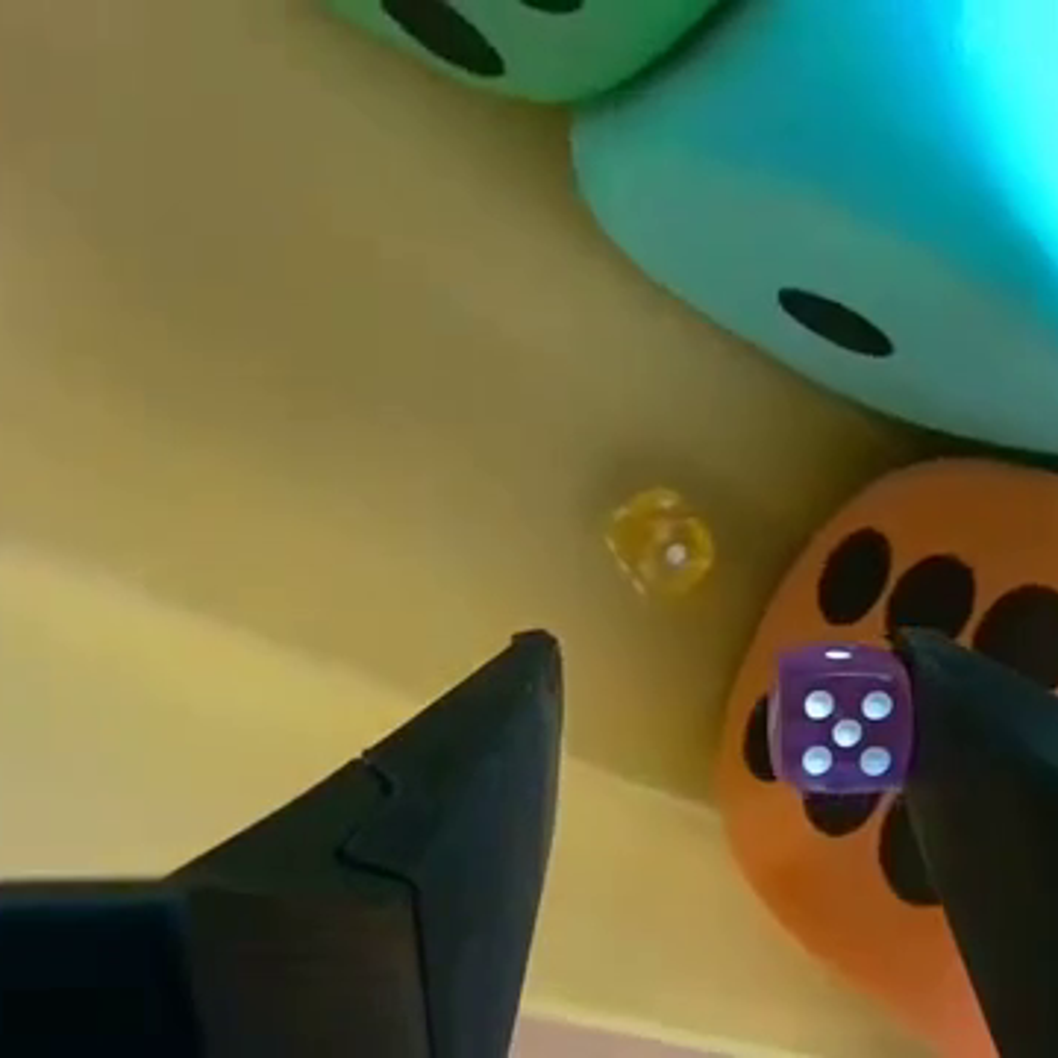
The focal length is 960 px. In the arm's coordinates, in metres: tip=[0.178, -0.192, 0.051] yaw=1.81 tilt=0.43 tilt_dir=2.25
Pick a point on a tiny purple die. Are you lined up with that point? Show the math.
Tiny purple die: at (841, 718)
Going straight down, the gripper lands at: (749, 687)
Error right in the image ≈ 0.004 m
Error up in the image ≈ 0.000 m
Image right, in the arm's axes = (cos(yaw), sin(yaw)) = (cos(1.81), sin(1.81)) = (-0.237, 0.972)
Image up, in the arm's axes = (-sin(yaw), cos(yaw)) = (-0.972, -0.237)
Move = error right × image right + error up × image up = 0.004 × (-0.237, 0.972) + 0.000 × (-0.972, -0.237) = (-0.001, 0.004) m
New position = tip + move = (0.178, -0.192) + (-0.001, 0.004) = (0.177, -0.188) m
Distance to move = √((-0.001)² + 0.004²) = 0.004 m
Lined up (within 0.02 m)? 0.004 < 0.02, so yes
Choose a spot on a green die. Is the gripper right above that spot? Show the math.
Green die: at (539, 48)
Going straight down, the gripper lands at: (749, 687)
Error right in the image ≈ -0.019 m
Error up in the image ≈ 0.069 m
Image right, in the arm's axes = (cos(yaw), sin(yaw)) = (cos(1.81), sin(1.81)) = (-0.237, 0.972)
Image up, in the arm's axes = (-sin(yaw), cos(yaw)) = (-0.972, -0.237)
Move = error right × image right + error up × image up = -0.019 × (-0.237, 0.972) + 0.069 × (-0.972, -0.237) = (-0.063, -0.035) m
New position = tip + move = (0.178, -0.192) + (-0.063, -0.035) = (0.115, -0.227) m
Distance to move = √((-0.063)² + (-0.035)²) = 0.072 m
Lined up (within 0.02 m)? 0.072 ≥ 0.02, so no
